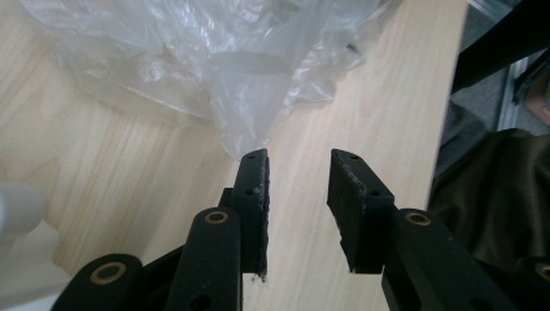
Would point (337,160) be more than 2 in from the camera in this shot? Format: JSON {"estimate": true}
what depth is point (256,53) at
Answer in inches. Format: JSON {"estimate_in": 7.0}
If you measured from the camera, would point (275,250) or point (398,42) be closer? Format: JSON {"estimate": "point (275,250)"}
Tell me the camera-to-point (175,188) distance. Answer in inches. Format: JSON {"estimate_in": 6.4}
